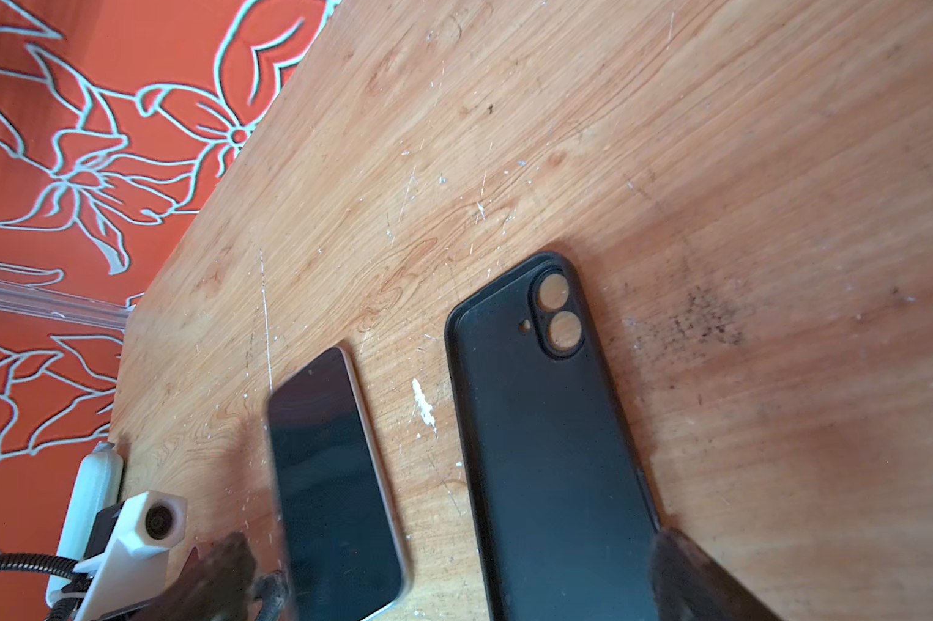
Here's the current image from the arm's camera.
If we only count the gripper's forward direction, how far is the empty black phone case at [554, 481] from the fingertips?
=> 55mm or so.
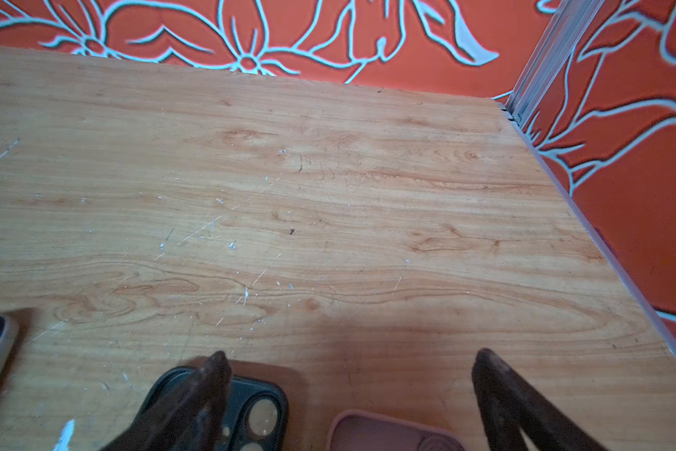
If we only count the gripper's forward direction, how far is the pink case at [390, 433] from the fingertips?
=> 11mm or so.
